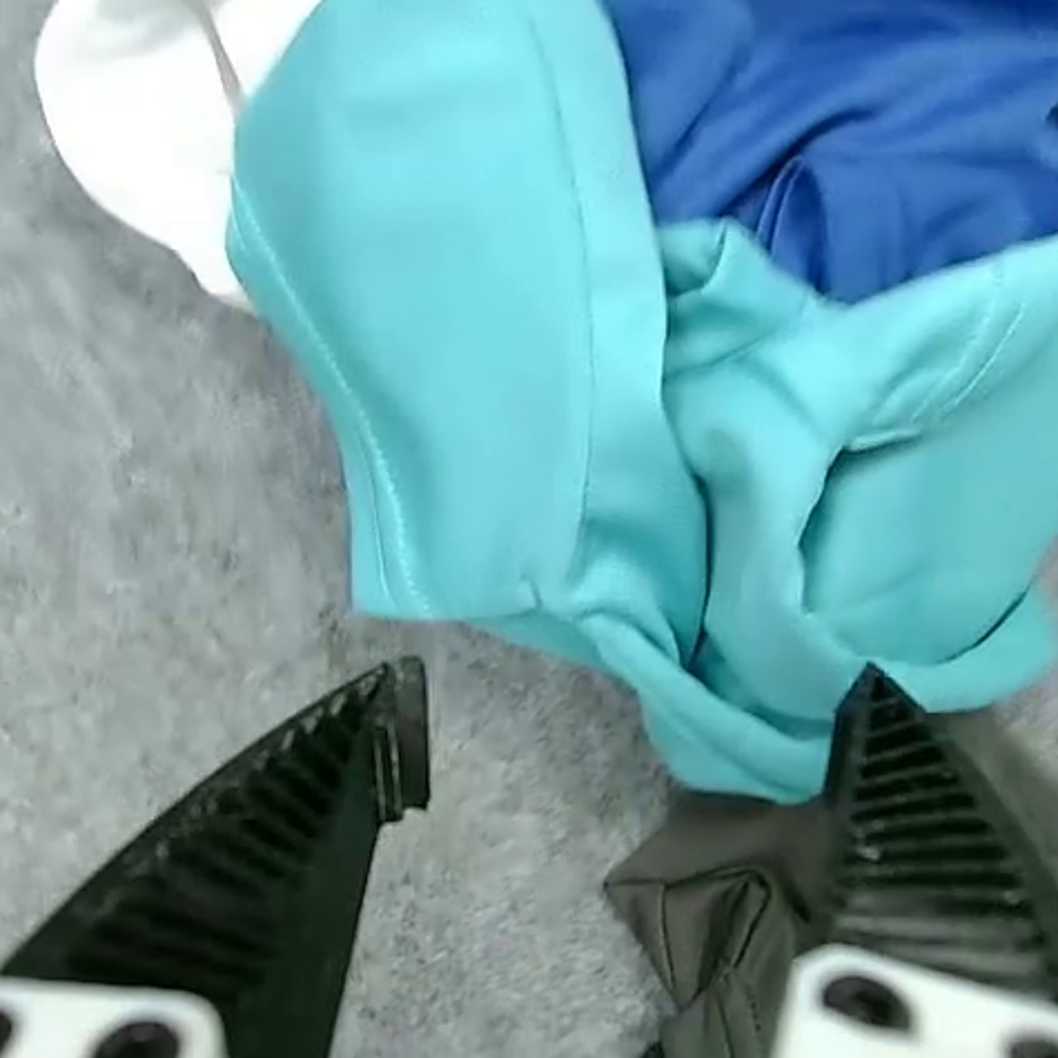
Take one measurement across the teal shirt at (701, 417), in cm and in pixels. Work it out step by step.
Actual size ≈ 18.6 cm
Edges: (234, 183), (1031, 582)
Size in the image = √((1031 − 234)² + (582 − 183)²) = 891 px
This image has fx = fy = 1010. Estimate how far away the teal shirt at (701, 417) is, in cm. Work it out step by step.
Depth = focal length × actual size / size in the image = 1010 × 18.6 / 891 = 21.1 cm
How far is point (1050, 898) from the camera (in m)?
0.084
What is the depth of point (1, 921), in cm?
25.2
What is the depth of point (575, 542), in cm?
18.4
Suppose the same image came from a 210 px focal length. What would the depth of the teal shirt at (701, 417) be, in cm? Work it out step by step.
Depth = focal length × actual size / size in the image = 210 × 18.6 / 891 = 4.4 cm
